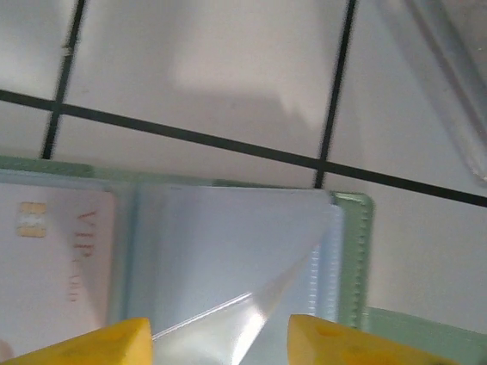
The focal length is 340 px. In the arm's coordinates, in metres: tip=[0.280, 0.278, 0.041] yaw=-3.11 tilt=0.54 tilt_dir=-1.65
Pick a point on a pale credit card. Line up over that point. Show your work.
Pale credit card: pixel (25, 251)
Going straight down, the gripper lands at: (212, 311)
Offset right in the picture ≈ -0.063 m
Offset up in the picture ≈ 0.023 m
Picture right, in the arm's axes = (cos(yaw), sin(yaw)) = (cos(-3.11), sin(-3.11)) = (-1.000, -0.032)
Picture up, in the arm's axes = (-sin(yaw), cos(yaw)) = (0.032, -1.000)
Move = offset right * picture right + offset up * picture up = -0.063 * (-1.000, -0.032) + 0.023 * (0.032, -1.000) = (0.064, -0.021) m
Goal = tip + move = (0.280, 0.278) + (0.064, -0.021) = (0.344, 0.257) m
Distance to move = sqrt(0.064^2 + (-0.021)^2) = 0.067 m
Lined up before moving (within 0.02 m)? 0.067 >= 0.02, so no
